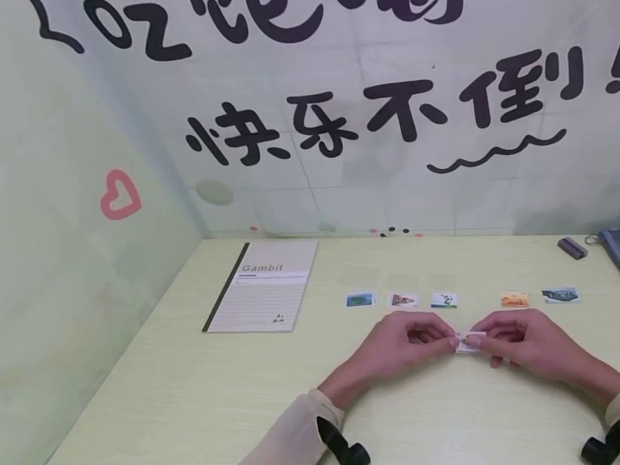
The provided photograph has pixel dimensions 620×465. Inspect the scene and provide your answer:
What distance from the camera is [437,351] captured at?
0.476 meters

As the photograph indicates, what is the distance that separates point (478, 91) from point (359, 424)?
0.474 m

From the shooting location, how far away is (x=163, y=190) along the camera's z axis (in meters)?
0.726

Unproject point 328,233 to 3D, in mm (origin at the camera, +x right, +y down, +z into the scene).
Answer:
(36, 2, 737)

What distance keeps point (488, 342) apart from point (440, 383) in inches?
3.26

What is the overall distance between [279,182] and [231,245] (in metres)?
0.197

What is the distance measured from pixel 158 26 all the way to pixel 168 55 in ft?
0.118

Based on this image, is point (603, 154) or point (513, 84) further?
point (603, 154)

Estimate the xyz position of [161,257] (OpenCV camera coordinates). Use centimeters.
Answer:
(-24.0, 4.4, 72.2)

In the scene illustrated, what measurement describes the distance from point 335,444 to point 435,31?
515 mm

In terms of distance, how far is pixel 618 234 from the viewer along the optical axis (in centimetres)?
54.1

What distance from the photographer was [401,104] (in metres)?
0.493

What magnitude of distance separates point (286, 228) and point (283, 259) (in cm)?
6.6

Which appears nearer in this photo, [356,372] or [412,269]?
[356,372]

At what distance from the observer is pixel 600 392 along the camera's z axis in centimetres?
37.5

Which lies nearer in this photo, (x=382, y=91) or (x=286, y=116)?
(x=382, y=91)

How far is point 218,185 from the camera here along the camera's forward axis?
70.1cm

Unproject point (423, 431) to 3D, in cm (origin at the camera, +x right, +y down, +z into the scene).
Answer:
(12.9, 25.3, 43.7)

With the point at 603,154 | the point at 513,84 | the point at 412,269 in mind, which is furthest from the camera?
the point at 412,269

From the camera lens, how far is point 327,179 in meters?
0.627

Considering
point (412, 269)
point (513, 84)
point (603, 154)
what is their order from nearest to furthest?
point (513, 84) < point (603, 154) < point (412, 269)

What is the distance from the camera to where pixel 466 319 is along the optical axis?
52.9 centimetres

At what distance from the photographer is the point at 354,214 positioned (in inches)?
26.91
